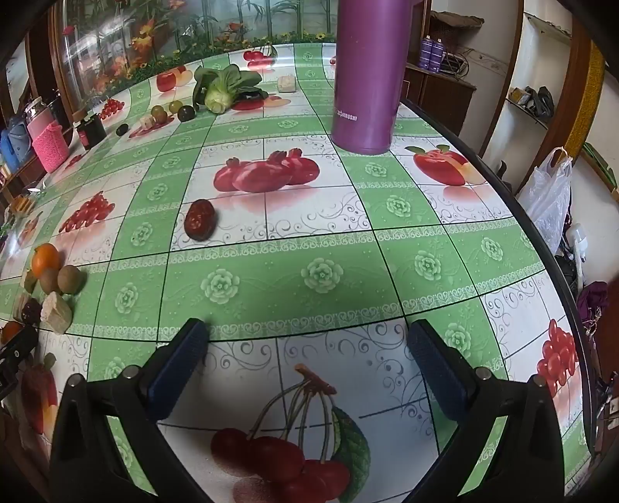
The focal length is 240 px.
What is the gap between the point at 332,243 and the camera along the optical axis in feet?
0.473

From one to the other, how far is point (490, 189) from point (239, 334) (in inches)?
10.13

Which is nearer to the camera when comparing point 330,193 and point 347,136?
point 330,193

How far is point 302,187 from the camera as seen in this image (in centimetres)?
17.6

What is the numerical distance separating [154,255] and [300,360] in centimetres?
11.7

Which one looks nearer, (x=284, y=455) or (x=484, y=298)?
(x=284, y=455)

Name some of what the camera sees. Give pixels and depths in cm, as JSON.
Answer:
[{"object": "dark red date", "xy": [200, 219], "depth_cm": 13.5}, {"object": "purple flask", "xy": [363, 77], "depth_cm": 15.1}]

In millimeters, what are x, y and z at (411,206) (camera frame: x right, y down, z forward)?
(79, -37, 166)

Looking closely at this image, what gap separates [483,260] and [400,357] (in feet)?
0.324

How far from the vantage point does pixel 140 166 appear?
8.15 inches

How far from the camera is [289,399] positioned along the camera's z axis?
91 mm

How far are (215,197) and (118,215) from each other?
9.8 cm

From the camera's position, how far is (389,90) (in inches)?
6.17

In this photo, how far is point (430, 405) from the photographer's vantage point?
0.280ft

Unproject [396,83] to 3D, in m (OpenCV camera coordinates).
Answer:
(0.076, -0.146, 0.153)

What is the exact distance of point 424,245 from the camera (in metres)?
0.144

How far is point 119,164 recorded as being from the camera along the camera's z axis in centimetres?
21.8
